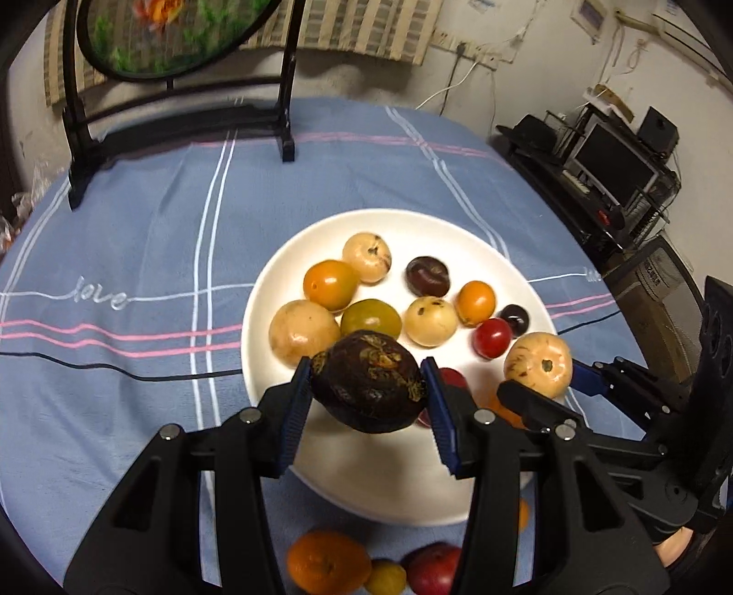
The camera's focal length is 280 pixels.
**Question:** If the robot turned its wrist camera as little as possible so that the dark purple fruit at pixel (515,315) ended up dead centre, would it turn right or left?
**Answer:** Right

**Question:** Would it be correct to say the dark purple fruit at pixel (515,315) sits farther from the lens than the dark brown fruit at pixel (367,381)?
**Answer:** Yes

**Question:** If the camera fired its flash, would the dark purple fruit at pixel (515,315) catch less of that light than the dark brown fruit at pixel (367,381)?
**Answer:** Yes

**Question:** Mirror the photo across its vertical centre line. From the dark brown fruit at pixel (367,381), which way is the dark purple fruit at pixel (515,315) now, left or right?
**Answer:** Left

